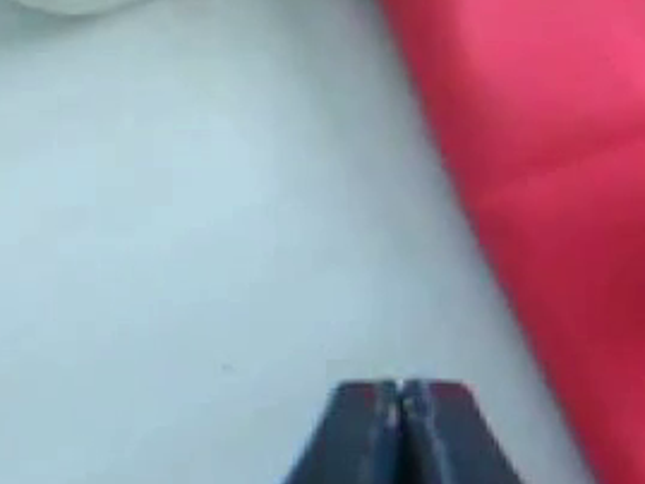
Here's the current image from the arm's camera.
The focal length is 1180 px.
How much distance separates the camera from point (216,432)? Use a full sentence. The camera sees point (216,432) at a depth of 41.5 cm.
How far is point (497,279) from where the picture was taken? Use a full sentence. The depth of point (497,279) is 43.1 cm.
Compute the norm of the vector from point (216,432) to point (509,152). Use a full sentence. The real-world distance between point (216,432) and point (509,152) is approximately 14.9 cm.
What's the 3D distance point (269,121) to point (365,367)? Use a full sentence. A string stretched from point (269,121) to point (365,367) would measure 10.4 cm.
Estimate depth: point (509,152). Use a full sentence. From where the picture was taken, point (509,152) is about 44.6 cm away.
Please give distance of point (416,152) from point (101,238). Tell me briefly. Straight-line distance, point (416,152) to point (101,238): 12.1 cm.
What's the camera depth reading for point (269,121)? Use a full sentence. The camera sees point (269,121) at a depth of 45.5 cm.
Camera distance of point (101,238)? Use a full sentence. Point (101,238) sits 44.1 cm from the camera.
